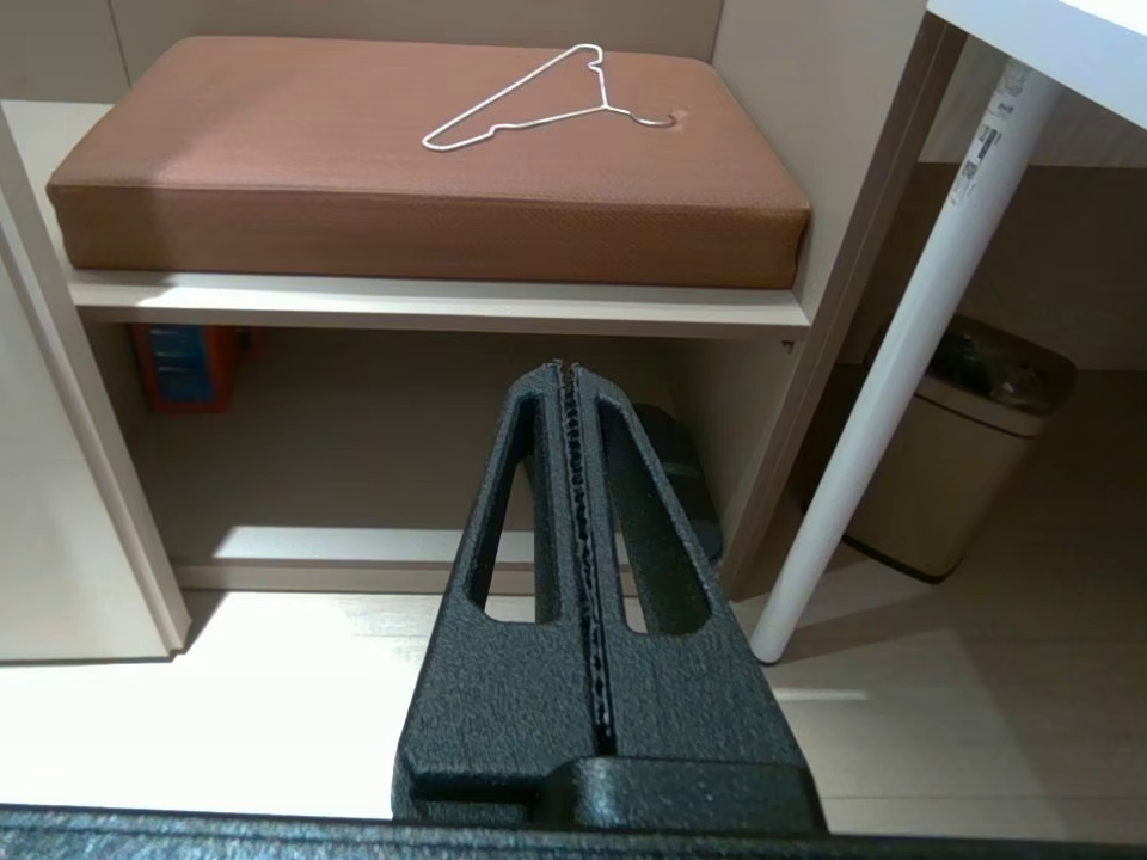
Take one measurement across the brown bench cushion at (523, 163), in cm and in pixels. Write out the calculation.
True size ~ 68.6 cm
Endpoints: (72, 150), (785, 172)
Apparent size = sqrt((785 - 72)**2 + (172 - 150)**2) = 713 px
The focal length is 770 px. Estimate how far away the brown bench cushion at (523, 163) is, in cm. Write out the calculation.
Depth = focal length * true size / apparent size = 770 * 68.6 / 713 = 74.1 cm
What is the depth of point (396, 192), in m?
0.693
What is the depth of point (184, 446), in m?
1.084
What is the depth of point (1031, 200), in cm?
119.8
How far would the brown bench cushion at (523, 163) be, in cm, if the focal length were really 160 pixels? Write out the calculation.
Depth = focal length * true size / apparent size = 160 * 68.6 / 713 = 15.4 cm
